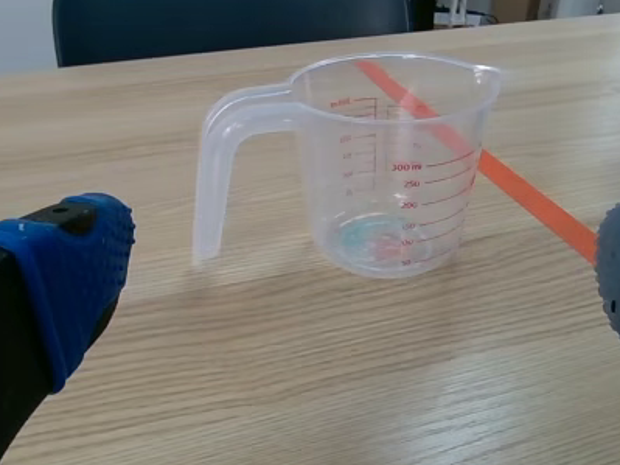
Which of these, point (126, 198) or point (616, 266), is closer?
point (616, 266)

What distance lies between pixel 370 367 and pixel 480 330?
0.175 feet

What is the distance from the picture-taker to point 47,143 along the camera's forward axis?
0.439m

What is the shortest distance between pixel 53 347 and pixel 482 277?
0.770 ft

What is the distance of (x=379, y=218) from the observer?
26.7cm

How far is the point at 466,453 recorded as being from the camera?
209mm

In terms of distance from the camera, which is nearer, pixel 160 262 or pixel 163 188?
pixel 160 262

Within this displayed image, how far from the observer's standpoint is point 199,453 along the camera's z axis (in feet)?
0.692

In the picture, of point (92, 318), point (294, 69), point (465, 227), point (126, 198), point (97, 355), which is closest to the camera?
point (92, 318)

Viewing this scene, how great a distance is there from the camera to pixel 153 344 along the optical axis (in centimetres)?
25.8

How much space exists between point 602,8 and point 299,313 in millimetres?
2557

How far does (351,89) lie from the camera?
0.991 feet

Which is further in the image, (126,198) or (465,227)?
(126,198)

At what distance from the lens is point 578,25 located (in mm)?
701

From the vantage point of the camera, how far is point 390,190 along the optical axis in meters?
0.256

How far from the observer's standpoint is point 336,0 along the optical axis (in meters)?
0.724

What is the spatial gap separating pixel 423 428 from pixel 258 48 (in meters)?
0.501

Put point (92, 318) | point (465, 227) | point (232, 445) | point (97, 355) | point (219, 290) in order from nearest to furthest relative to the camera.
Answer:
point (92, 318), point (232, 445), point (97, 355), point (219, 290), point (465, 227)

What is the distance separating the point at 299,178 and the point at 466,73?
0.434 ft

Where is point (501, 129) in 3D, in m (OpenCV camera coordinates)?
(0.140, -0.075, 0.447)

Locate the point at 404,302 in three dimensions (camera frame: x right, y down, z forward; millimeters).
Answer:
(43, 32, 280)

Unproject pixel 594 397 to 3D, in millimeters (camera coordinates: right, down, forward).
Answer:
(107, 62, 229)

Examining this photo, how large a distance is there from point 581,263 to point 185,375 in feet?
0.649
